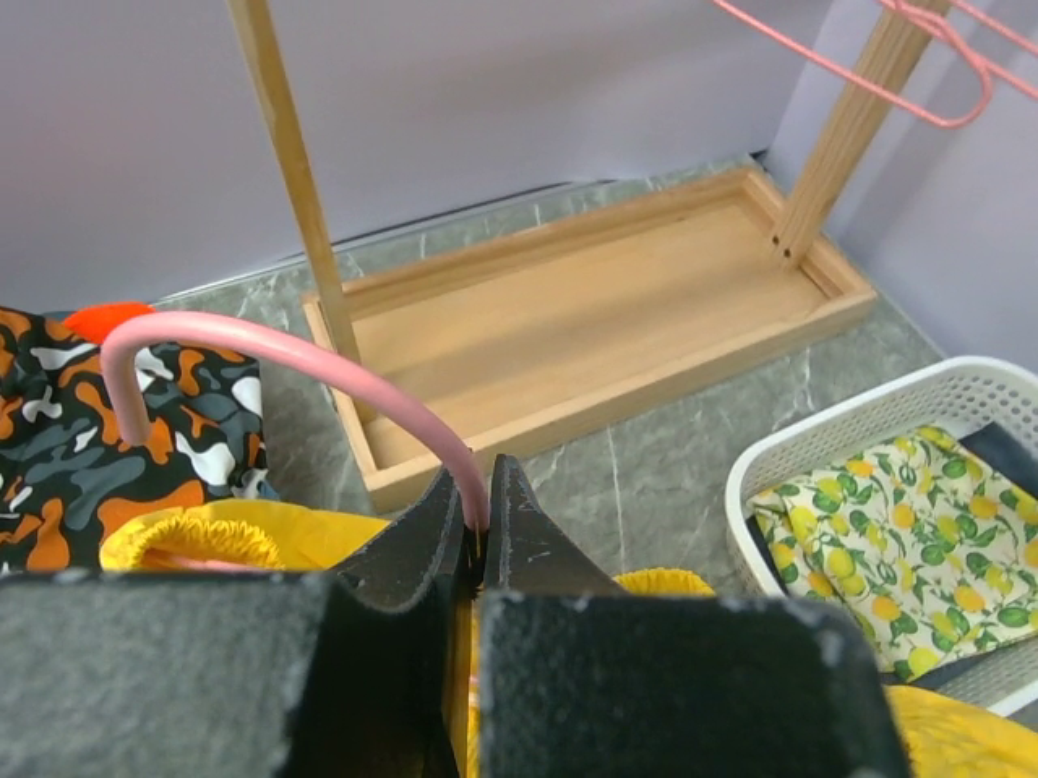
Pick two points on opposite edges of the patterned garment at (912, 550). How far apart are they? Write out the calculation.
True span: about 18.1 cm
Edge pixels: (871, 447), (955, 658)
Span in pixels = sqrt((955 - 871)^2 + (658 - 447)^2) = 227 px
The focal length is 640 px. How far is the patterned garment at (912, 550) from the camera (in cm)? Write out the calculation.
Distance from the camera = focal length * true span / span in pixels = 640 * 18.1 / 227 = 51.0 cm
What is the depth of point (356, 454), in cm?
54.6
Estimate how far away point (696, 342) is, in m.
0.686
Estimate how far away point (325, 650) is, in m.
0.039
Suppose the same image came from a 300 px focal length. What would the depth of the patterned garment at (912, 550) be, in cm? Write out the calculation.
Distance from the camera = focal length * true span / span in pixels = 300 * 18.1 / 227 = 23.9 cm
